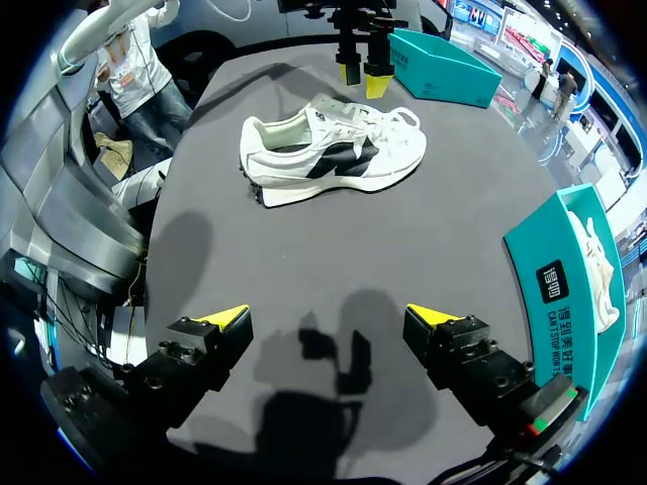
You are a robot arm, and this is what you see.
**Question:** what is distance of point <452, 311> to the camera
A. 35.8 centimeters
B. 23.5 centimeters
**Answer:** B

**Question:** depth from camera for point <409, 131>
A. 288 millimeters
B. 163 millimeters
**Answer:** A

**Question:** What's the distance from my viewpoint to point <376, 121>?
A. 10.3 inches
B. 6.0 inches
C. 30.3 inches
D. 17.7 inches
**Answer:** A

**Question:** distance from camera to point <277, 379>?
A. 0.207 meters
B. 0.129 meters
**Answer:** A

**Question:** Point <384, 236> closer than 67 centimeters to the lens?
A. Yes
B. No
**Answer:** A

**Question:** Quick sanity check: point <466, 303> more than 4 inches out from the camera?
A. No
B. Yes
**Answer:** B

